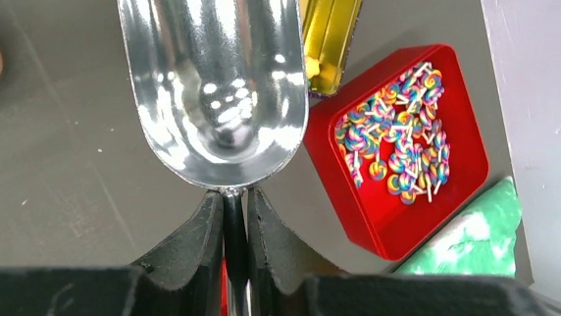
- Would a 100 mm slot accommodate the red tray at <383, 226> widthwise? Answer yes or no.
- No
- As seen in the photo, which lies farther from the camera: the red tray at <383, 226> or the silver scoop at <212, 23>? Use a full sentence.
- Ranking the red tray at <383, 226> and the silver scoop at <212, 23> by depth, the farther comes out as the red tray.
